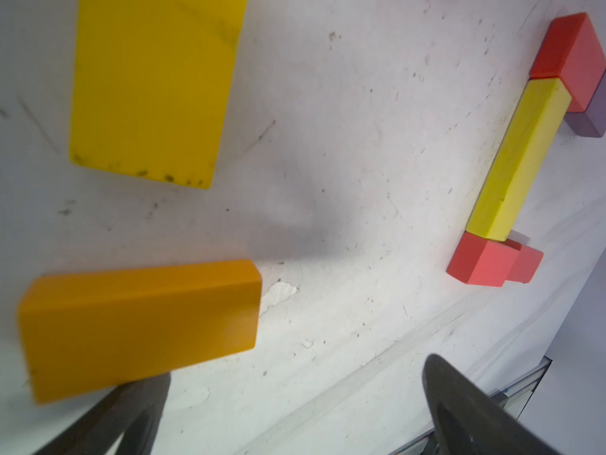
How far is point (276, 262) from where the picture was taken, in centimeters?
10.6 cm
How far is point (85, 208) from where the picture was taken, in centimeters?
6.8 cm
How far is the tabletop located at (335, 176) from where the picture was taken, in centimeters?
10.6 cm
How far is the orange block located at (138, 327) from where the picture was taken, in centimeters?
7.1 cm
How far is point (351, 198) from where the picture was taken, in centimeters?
11.4 cm
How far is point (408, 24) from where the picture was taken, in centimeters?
9.8 cm
